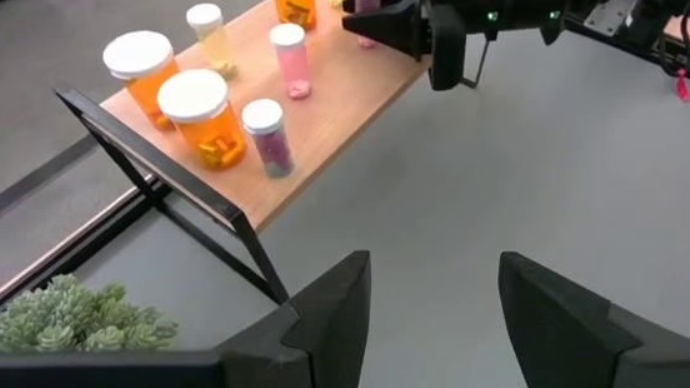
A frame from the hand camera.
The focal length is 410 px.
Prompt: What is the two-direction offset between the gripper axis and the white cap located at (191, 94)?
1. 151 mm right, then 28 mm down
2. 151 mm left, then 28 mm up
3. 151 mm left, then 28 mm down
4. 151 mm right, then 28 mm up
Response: 2. 151 mm left, then 28 mm up

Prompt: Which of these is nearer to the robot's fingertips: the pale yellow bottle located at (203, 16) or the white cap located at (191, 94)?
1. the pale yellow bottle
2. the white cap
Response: 2. the white cap

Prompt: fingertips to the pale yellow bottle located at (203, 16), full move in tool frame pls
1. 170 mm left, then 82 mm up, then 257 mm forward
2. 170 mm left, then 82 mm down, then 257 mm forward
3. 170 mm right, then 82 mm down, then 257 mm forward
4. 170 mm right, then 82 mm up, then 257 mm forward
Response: 1. 170 mm left, then 82 mm up, then 257 mm forward

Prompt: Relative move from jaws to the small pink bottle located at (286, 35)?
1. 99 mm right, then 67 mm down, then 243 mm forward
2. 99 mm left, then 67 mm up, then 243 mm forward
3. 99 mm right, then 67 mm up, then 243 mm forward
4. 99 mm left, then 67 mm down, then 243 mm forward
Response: 2. 99 mm left, then 67 mm up, then 243 mm forward

